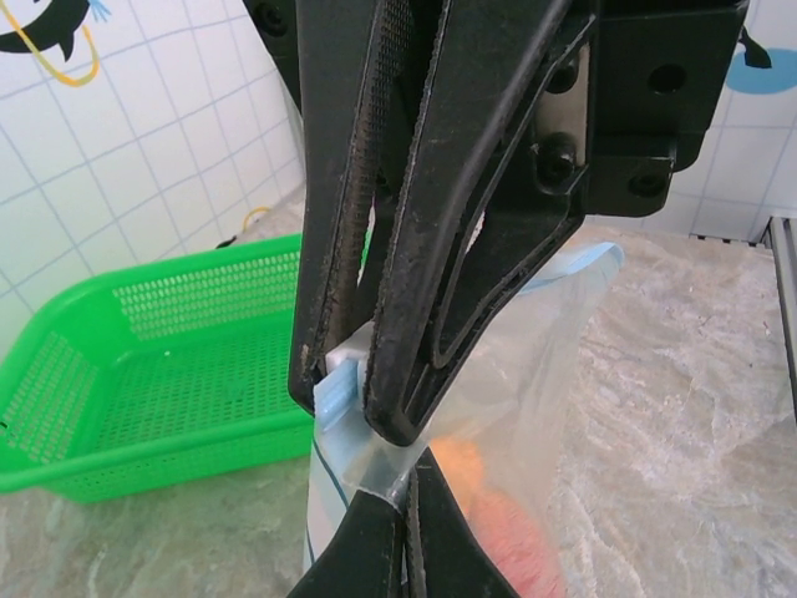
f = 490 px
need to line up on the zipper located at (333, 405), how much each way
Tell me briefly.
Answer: Translate 1.1cm to the left and 2.6cm up.
